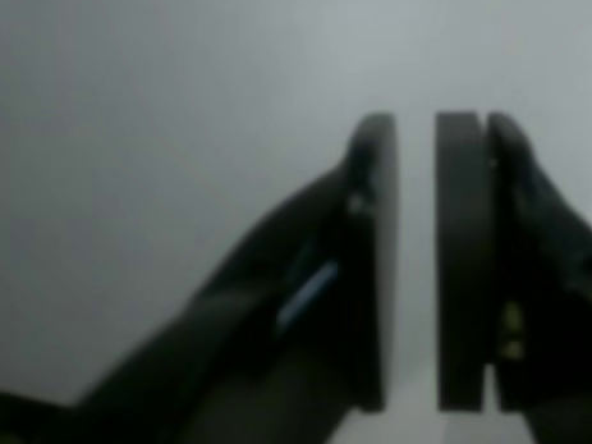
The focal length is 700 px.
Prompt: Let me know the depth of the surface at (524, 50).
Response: around 20.9 cm

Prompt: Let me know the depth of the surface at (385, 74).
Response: around 22.1 cm

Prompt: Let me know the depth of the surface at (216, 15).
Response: around 23.8 cm

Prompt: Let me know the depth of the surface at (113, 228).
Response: around 24.0 cm

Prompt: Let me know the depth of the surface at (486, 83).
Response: around 21.1 cm

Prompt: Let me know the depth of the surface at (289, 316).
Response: around 8.1 cm

